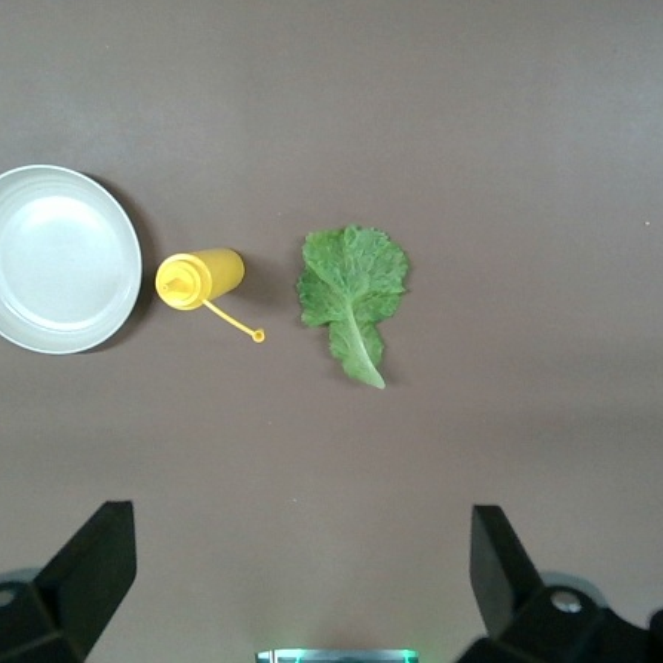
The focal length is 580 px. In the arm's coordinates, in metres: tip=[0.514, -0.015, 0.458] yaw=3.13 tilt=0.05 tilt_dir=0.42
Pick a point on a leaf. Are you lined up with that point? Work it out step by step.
Leaf: at (350, 288)
Going straight down, the gripper lands at: (351, 309)
Gap right in the image ≈ -0.001 m
Gap up in the image ≈ 0.021 m
Image right, in the arm's axes = (cos(yaw), sin(yaw)) = (cos(3.13), sin(3.13)) = (-1.000, 0.012)
Image up, in the arm's axes = (-sin(yaw), cos(yaw)) = (-0.012, -1.000)
Move = gap right × image right + gap up × image up = -0.001 × (-1.000, 0.012) + 0.021 × (-0.012, -1.000) = (0.001, -0.021) m
New position = tip + move = (0.514, -0.015) + (0.001, -0.021) = (0.515, -0.036) m
Length of the move = √(0.001² + (-0.021)²) = 0.021 m
Lined up (within 0.02 m)? 0.021 ≥ 0.02, so no
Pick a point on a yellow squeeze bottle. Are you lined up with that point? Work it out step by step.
Yellow squeeze bottle: at (192, 278)
Going straight down, the gripper lands at: (351, 309)
Gap right in the image ≈ -0.128 m
Gap up in the image ≈ 0.044 m
Image right, in the arm's axes = (cos(yaw), sin(yaw)) = (cos(3.13), sin(3.13)) = (-1.000, 0.012)
Image up, in the arm's axes = (-sin(yaw), cos(yaw)) = (-0.012, -1.000)
Move = gap right × image right + gap up × image up = -0.128 × (-1.000, 0.012) + 0.044 × (-0.012, -1.000) = (0.127, -0.046) m
New position = tip + move = (0.514, -0.015) + (0.127, -0.046) = (0.641, -0.061) m
Length of the move = √(0.127² + (-0.046)²) = 0.135 m
Lined up (within 0.02 m)? 0.135 ≥ 0.02, so no
